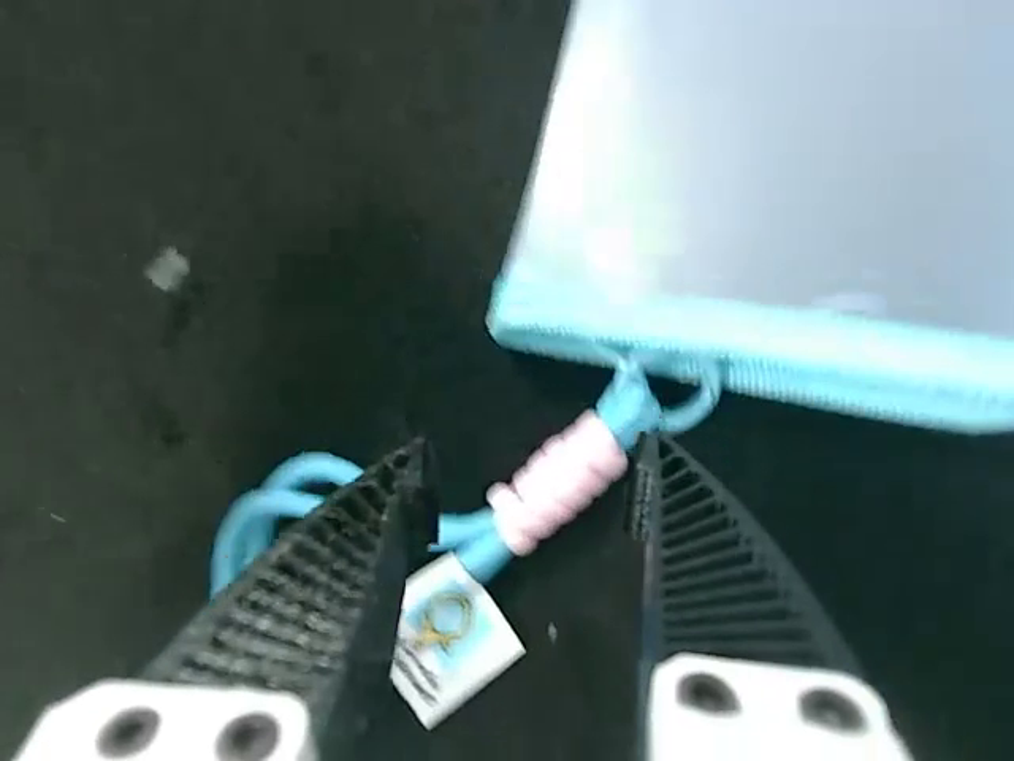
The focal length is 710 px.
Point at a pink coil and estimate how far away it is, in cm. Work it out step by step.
Location: (575, 466)
Edges: (498, 529), (612, 436)
Span in pixels = √((612 − 498)² + (529 − 436)²) = 147 px
Real span ≈ 3.3 cm
Distance = focal length × real span / span in pixels = 710 × 3.3 / 147 = 15.9 cm
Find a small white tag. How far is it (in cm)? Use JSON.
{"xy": [455, 642], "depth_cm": 16.5}
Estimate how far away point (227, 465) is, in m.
0.204
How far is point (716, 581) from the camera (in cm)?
9.9
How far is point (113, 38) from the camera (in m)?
0.279
